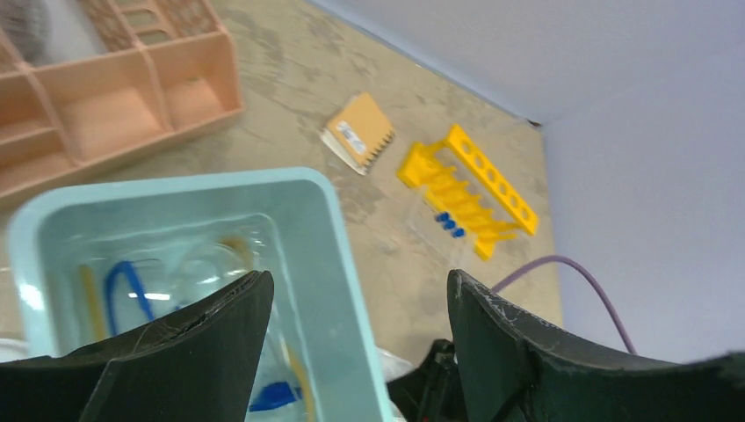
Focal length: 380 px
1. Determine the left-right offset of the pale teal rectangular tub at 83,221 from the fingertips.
19.5 cm to the left
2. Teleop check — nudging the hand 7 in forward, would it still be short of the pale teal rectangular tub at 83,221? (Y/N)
N
